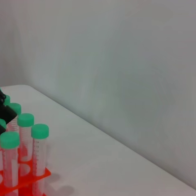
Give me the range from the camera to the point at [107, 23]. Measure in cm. Depth: 46.4 cm.
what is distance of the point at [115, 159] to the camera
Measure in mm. That's 423 mm.
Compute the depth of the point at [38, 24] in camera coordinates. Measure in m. About 0.644 m.
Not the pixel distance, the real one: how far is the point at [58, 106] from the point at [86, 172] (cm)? It's about 25.0 cm.
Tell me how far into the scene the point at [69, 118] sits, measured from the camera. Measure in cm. The camera is 55.3 cm from the point at [69, 118].
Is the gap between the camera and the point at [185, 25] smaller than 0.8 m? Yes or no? yes
